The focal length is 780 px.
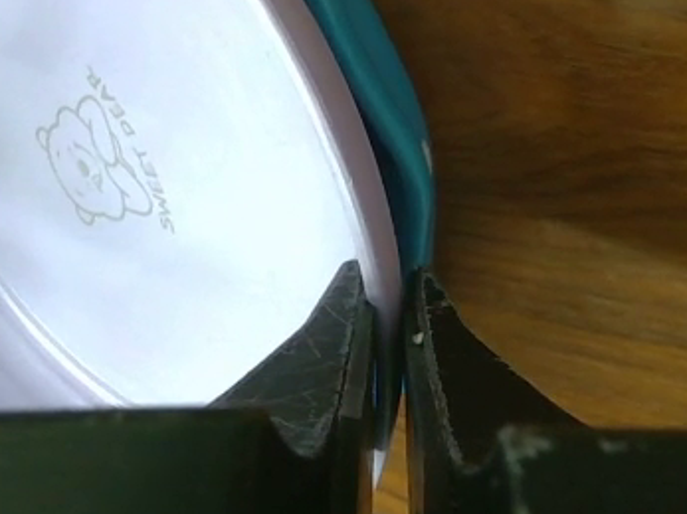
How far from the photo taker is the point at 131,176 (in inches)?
7.35

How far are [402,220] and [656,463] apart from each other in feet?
0.358

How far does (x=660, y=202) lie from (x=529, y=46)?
39 millimetres

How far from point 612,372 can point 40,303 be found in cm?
16.3

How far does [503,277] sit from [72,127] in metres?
0.110

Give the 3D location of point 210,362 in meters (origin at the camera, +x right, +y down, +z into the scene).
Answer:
(-0.033, 0.026, 0.204)

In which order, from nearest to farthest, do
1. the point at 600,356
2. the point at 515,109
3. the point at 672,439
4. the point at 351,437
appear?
the point at 672,439
the point at 351,437
the point at 515,109
the point at 600,356

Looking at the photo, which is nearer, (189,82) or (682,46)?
(682,46)

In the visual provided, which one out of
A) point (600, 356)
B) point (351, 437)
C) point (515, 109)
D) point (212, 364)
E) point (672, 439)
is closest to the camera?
point (672, 439)

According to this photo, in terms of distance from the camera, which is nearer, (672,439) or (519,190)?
(672,439)

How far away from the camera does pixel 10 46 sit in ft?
0.622

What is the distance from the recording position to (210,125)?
16.1 cm

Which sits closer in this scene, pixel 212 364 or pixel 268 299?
pixel 268 299

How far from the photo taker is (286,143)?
150 mm

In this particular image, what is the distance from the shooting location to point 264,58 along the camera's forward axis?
0.465 feet

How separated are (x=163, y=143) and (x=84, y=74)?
0.085ft

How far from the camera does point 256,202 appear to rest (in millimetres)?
165

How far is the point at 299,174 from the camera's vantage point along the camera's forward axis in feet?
0.497

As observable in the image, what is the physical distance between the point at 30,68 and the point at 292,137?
8.1cm

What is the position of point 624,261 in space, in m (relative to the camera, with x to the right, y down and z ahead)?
(0.058, 0.001, 0.158)

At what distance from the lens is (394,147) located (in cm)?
13.5

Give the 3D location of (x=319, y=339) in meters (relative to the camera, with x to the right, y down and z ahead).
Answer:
(-0.003, 0.011, 0.105)

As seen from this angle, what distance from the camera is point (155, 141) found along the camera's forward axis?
0.175 metres
